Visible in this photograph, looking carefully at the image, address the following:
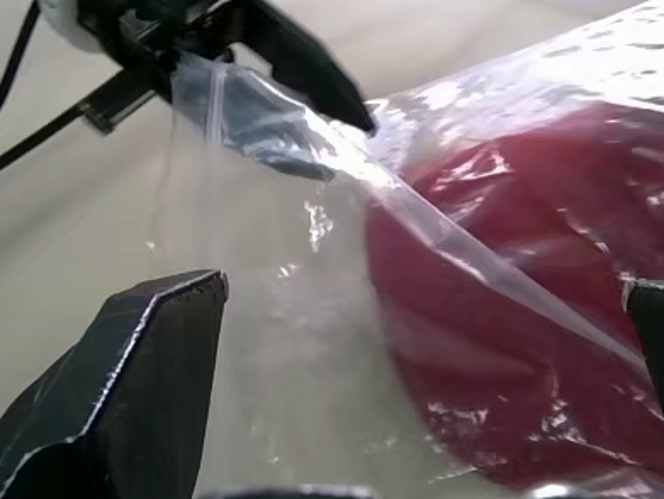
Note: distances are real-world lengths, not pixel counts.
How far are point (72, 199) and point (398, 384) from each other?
16.5cm

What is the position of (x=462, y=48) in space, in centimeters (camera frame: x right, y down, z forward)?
(6.7, -10.2, 33.9)

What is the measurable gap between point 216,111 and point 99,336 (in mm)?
176

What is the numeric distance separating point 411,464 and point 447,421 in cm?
1.8

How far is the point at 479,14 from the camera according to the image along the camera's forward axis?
363 millimetres

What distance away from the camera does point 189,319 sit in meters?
0.09

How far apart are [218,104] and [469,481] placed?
14.9 centimetres

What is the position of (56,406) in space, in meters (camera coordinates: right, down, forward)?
(-0.025, 0.014, 0.062)

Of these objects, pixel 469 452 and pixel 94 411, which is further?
pixel 469 452

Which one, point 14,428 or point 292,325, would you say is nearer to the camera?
point 14,428

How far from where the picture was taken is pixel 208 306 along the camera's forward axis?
0.10m

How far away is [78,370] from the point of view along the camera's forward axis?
0.07 m

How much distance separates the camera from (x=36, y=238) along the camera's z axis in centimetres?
28.1

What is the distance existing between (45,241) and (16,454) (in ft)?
0.78

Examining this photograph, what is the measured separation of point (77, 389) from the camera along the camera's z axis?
0.210 feet

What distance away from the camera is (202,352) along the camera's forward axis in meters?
0.09

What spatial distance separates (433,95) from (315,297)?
0.376 ft

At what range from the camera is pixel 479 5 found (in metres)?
0.37

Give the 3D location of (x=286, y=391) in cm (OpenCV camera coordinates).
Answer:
(-1.5, 4.7, 22.5)

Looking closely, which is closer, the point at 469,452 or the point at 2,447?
the point at 2,447

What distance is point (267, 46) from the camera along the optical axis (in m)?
0.24
